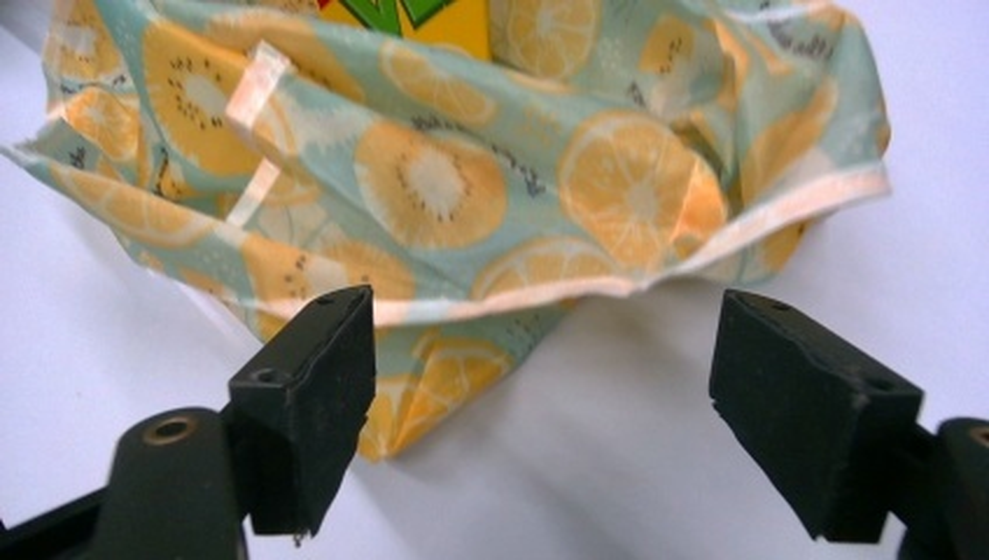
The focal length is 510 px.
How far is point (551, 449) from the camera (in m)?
0.15
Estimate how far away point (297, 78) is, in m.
0.14
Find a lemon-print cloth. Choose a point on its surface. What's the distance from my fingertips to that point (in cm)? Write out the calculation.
Where the fingertips would meet: at (533, 309), depth ≈ 11.2 cm
Lemon-print cloth: at (299, 155), depth ≈ 12.8 cm
Forward = object depth - fingertip depth = 12.8 - 11.2 = 1.6 cm
Right of the fingertips ≈ -5.8 cm
Down from the fingertips ≈ -3.8 cm
Straight-line distance = √(forward² + right² + down²) = √(1.6² + (-5.8)² + (-3.8)²) = 7.1 cm
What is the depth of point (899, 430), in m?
0.07
